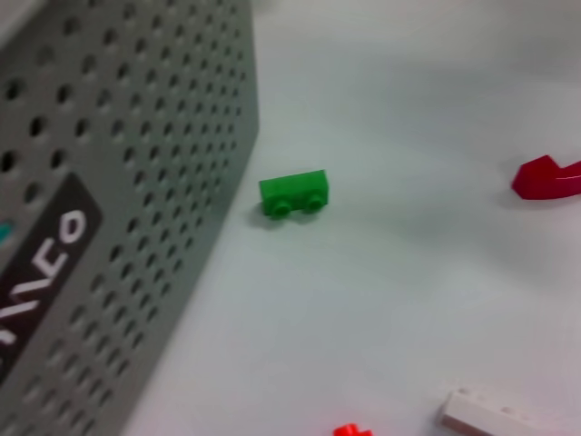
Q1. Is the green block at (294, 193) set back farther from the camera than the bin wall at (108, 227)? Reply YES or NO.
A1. YES

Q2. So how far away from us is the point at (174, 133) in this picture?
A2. Around 0.18 metres

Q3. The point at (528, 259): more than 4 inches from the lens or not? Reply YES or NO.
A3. YES

